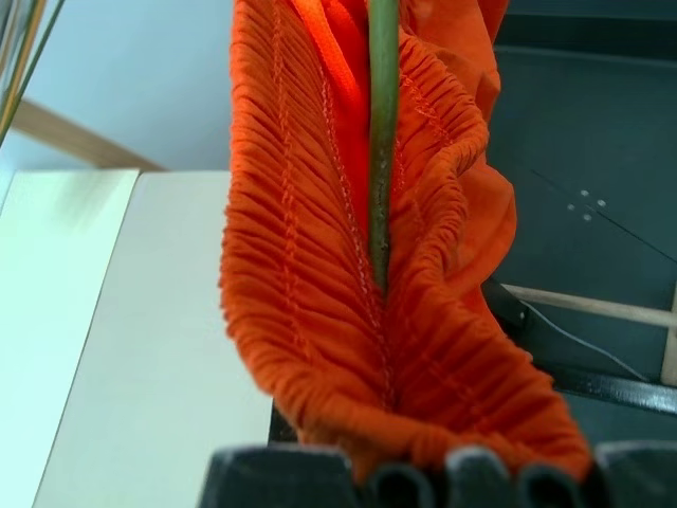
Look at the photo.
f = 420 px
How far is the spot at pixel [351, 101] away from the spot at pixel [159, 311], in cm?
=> That's roughly 39.3 centimetres.
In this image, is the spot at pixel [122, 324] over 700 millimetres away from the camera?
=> No
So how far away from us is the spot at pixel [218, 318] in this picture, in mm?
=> Roughly 414 millimetres.
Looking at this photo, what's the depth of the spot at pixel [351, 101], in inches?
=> The depth is 5.9 inches.
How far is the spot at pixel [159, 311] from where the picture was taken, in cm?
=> The depth is 46.7 centimetres.
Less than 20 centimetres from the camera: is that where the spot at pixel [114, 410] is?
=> No
